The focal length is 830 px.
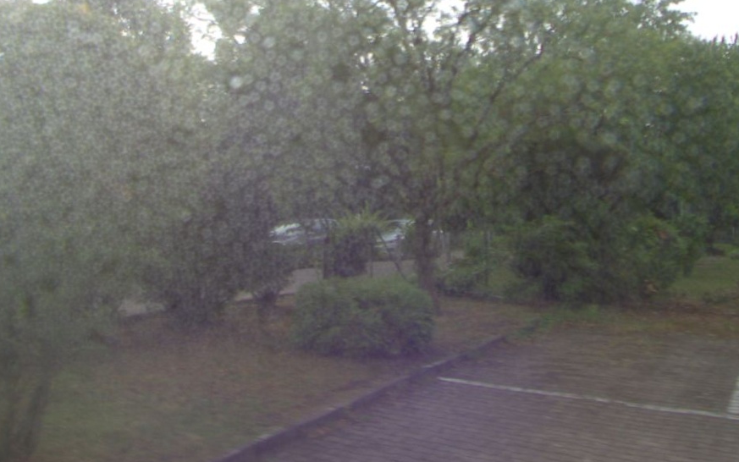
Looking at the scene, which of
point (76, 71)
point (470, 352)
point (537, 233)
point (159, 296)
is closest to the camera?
point (76, 71)

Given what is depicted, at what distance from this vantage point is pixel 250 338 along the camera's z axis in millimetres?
9715

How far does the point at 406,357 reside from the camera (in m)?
8.45

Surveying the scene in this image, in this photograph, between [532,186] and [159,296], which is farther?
[532,186]

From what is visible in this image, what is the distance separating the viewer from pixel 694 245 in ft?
54.8

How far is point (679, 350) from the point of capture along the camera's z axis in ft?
32.0

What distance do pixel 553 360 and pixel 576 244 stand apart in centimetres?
381

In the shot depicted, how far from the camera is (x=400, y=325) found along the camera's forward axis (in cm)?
835

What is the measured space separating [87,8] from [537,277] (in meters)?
9.91

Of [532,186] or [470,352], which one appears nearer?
[470,352]

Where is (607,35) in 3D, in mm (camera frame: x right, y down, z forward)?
(2875, -2307, 10343)

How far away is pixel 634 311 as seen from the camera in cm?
1250

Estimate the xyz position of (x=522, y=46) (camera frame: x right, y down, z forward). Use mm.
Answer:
(1794, -2101, 9983)

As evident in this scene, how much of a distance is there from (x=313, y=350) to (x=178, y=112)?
4.53m

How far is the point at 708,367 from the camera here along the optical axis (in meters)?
8.76

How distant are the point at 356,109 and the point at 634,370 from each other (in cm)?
398

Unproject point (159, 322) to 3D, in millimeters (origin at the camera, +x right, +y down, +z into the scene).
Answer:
(-2751, 1154, 10685)

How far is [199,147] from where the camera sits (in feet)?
14.3

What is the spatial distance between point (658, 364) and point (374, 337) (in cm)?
301

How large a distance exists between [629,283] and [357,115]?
17.4 feet

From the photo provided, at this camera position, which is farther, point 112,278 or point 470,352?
point 470,352

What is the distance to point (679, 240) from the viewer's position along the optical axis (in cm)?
1409

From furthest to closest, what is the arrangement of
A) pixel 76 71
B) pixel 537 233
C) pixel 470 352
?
pixel 537 233
pixel 470 352
pixel 76 71
